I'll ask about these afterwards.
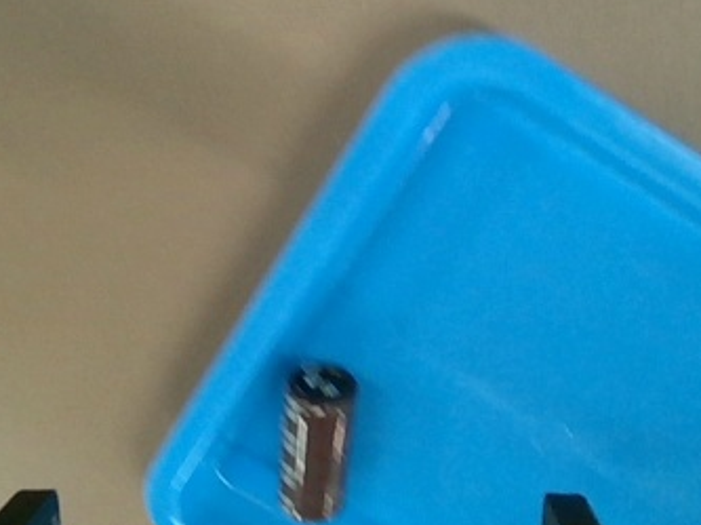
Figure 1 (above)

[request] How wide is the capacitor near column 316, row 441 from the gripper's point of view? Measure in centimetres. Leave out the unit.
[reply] 2.8
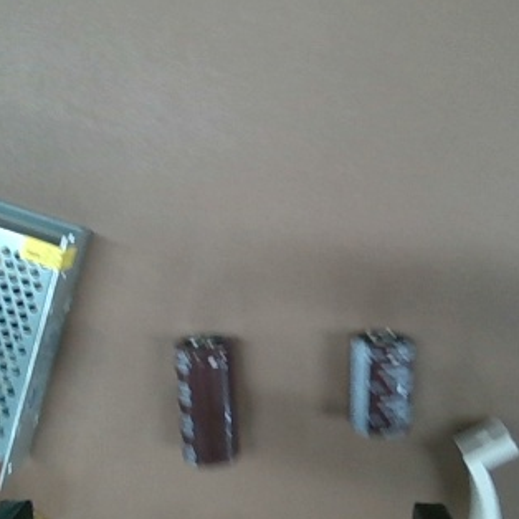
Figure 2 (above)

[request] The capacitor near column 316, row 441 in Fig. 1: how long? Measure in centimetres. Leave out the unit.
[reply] 6.9
